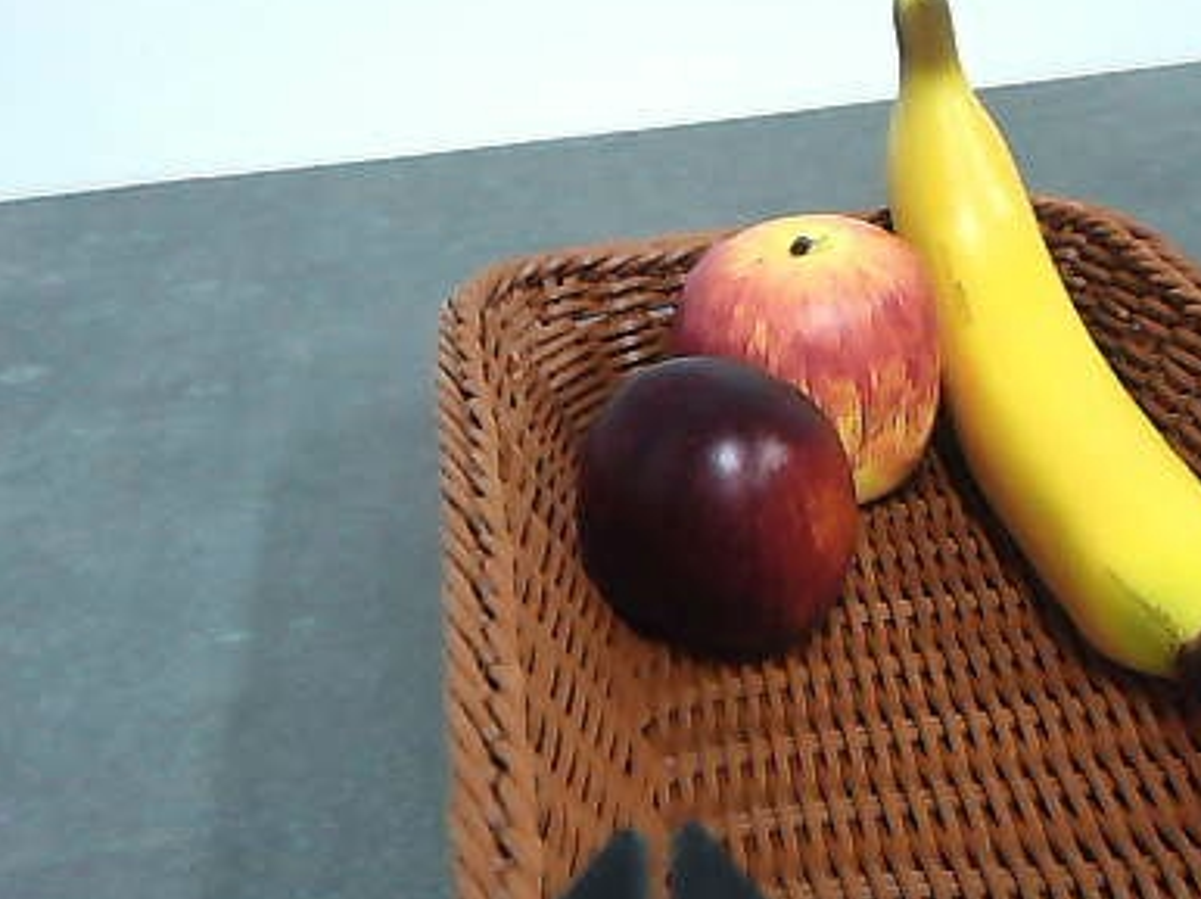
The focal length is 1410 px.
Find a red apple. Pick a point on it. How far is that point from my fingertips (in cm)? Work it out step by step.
Where the fingertips would meet: pixel (672, 870), depth ≈ 12.3 cm
Red apple: pixel (819, 297), depth ≈ 34.1 cm
Forward = object depth - fingertip depth = 34.1 - 12.3 = 21.8 cm
Right of the fingertips ≈ 3.7 cm
Down from the fingertips ≈ -8.6 cm
Distance = sqrt(forward^2 + right^2 + down^2) = sqrt(21.8^2 + 3.7^2 + (-8.6)^2) = 23.7 cm
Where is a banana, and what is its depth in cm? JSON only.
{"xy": [1118, 527], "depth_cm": 29.7}
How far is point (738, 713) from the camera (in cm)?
31.3
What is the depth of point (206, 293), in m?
0.562
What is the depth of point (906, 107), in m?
0.383
